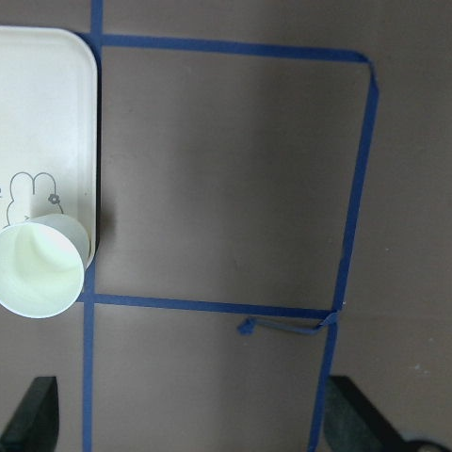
sensor-to-white cup @ column 34, row 259 distance: 41.2 cm.
lateral gap from the jaws to the white cup @ column 34, row 259: Left by 13.4 cm.
